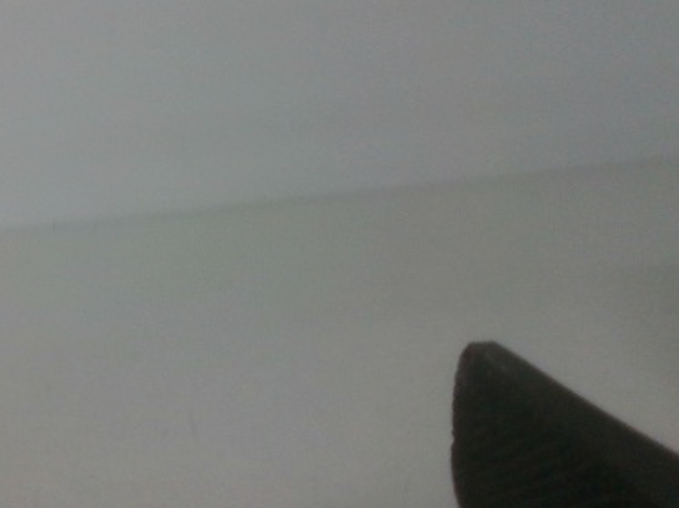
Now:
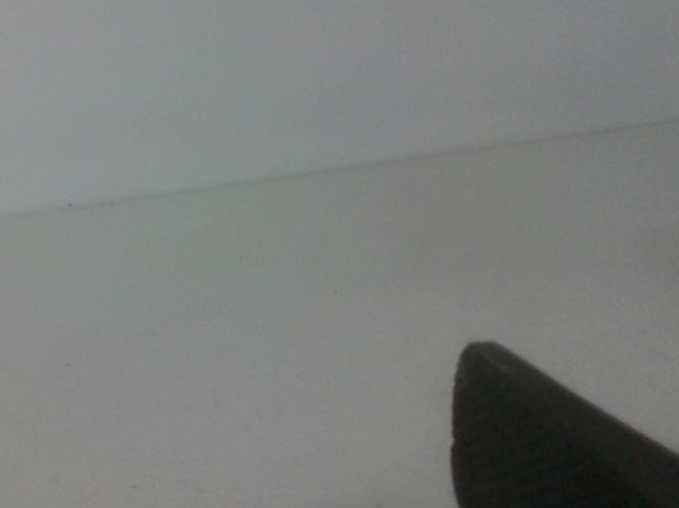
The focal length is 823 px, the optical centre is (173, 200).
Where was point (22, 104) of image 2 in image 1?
[12, 124]
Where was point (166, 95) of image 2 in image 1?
[153, 120]
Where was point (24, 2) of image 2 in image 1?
[18, 25]
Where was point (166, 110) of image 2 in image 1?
[153, 134]
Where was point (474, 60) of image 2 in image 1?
[452, 97]
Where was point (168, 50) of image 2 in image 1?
[156, 76]
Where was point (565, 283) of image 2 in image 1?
[532, 318]
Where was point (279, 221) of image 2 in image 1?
[259, 247]
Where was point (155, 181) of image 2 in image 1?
[139, 203]
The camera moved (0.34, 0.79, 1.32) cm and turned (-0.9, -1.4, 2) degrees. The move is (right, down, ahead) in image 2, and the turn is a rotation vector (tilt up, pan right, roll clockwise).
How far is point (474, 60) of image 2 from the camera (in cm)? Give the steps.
In image 1: (452, 97)
Lens distortion: small
Corrected for the turn = (452, 97) rotated by (0.9, 1.4, -2) degrees = (471, 73)
Disparity in y = 73 − 60 = 13 px
Pixels from centre = 73 − 200 = -127 px
Depth = (focal length × move down − pixels from centre × move ahead) / disparity = (823 × 0.79 − (-127) × 1.32) / 13 = (650.17 − (-167.64)) / 13 = 817.81 / 13 = 62.9 cm
